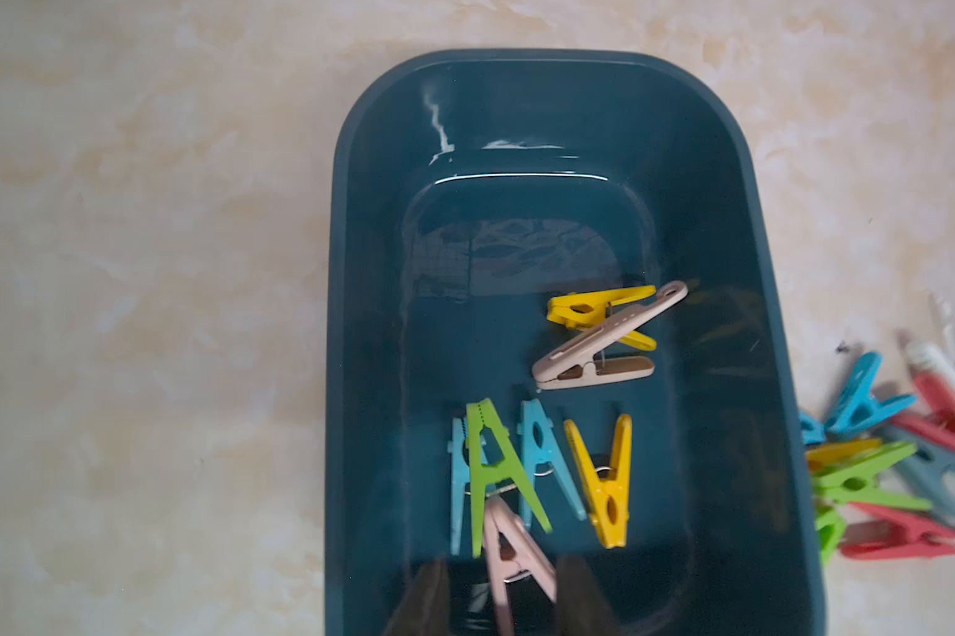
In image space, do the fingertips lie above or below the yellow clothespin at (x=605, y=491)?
In the image, the fingertips are below the yellow clothespin at (x=605, y=491).

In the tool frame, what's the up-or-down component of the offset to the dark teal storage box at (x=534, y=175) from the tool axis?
Offset is 67 mm up.

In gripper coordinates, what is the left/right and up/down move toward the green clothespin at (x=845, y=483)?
To line the gripper up with the green clothespin at (x=845, y=483) in its own frame, it should move 165 mm right and 51 mm down.

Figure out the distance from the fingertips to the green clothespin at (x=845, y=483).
I estimate 194 mm.

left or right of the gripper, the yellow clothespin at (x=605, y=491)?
Right!

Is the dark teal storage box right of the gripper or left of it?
That's right.

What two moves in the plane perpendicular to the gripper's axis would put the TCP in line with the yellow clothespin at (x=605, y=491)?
Move the gripper 50 mm right and 48 mm down.

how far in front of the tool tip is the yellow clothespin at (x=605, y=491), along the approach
Estimated 79 mm.

